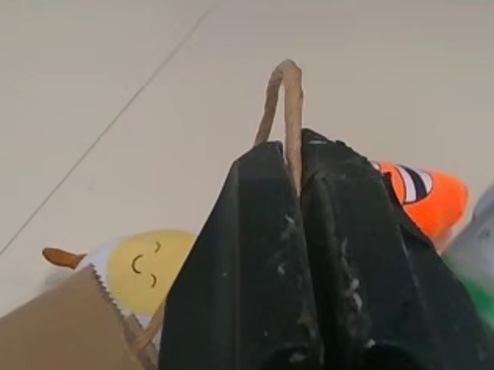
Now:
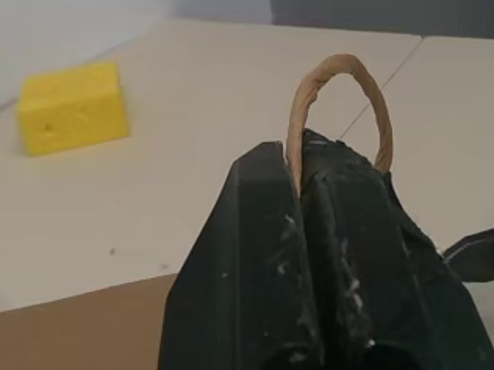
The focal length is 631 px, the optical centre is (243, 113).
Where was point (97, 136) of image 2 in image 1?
out of view
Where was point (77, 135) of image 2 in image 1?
out of view
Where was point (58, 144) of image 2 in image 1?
out of view
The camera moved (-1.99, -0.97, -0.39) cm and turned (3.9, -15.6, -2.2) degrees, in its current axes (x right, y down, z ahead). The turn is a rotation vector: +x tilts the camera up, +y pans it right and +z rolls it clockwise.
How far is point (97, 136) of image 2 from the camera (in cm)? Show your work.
In image 1: out of view, so can't triangulate
Depth: about 63.9 cm
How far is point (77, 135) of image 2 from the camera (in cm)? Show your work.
In image 1: out of view, so can't triangulate
Depth: about 63.8 cm
